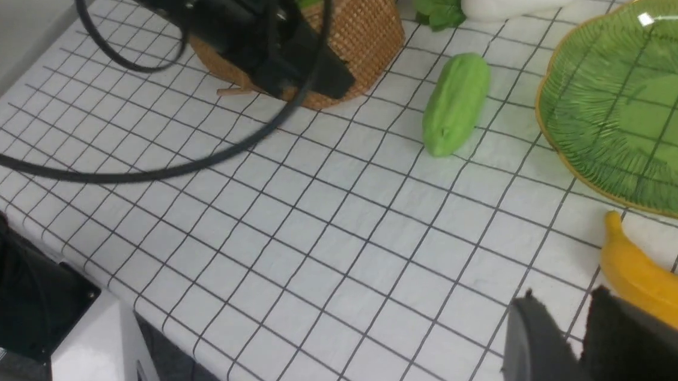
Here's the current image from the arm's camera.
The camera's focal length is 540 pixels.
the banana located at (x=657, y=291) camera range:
14.9 in.
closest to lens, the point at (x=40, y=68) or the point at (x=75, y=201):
The point at (x=75, y=201).
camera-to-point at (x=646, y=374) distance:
3.7 in.
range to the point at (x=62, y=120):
30.8 in.
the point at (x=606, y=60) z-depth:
21.0 in.
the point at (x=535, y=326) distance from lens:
3.7 in.
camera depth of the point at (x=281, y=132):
24.8 in.
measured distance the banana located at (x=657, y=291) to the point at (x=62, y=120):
29.6 in.
